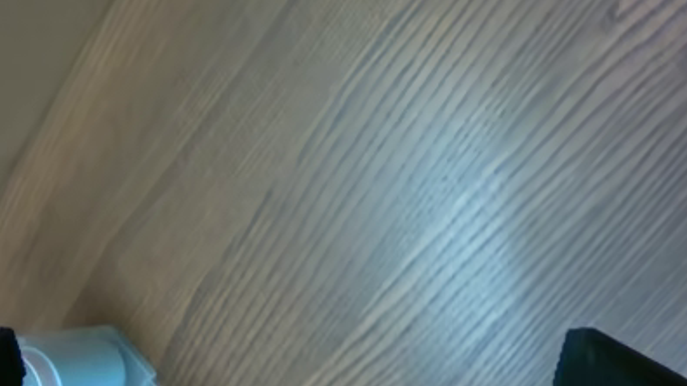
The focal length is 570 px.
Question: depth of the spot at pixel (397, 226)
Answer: About 0.423 metres from the camera.

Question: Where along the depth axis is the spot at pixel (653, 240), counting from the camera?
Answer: The depth is 0.370 metres.

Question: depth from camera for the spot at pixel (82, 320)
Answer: I'd say 0.520 metres.

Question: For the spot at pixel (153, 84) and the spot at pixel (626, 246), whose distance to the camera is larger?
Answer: The spot at pixel (153, 84).

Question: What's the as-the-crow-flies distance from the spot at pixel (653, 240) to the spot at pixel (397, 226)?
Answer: Close to 0.159 metres.

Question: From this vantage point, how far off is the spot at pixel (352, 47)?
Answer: 0.435 metres, roughly.

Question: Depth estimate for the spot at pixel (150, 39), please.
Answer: It's about 0.499 metres away.

